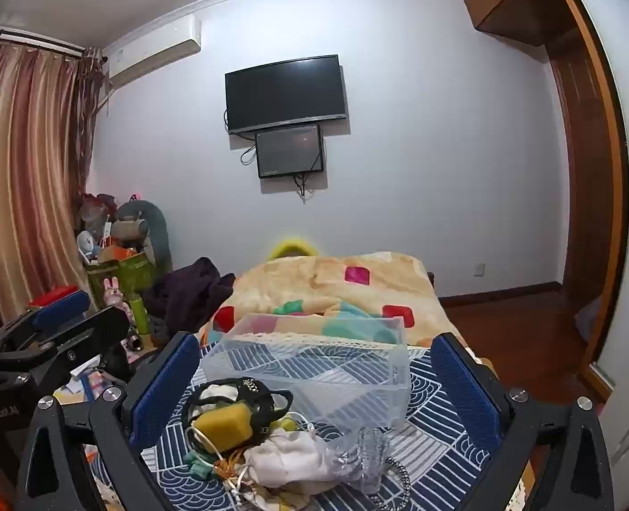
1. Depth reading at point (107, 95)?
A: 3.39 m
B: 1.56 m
B
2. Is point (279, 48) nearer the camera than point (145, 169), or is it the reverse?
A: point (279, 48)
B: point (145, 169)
A
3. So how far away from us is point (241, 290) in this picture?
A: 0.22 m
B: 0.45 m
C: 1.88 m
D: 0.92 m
D
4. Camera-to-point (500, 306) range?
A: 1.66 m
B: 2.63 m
A
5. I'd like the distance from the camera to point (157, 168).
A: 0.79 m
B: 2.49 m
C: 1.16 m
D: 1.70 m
D
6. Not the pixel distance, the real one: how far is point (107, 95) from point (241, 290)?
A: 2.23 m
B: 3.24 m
A
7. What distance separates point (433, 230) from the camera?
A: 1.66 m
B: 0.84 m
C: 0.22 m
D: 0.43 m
A
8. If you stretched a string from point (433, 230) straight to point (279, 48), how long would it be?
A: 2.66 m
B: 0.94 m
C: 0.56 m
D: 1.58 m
D
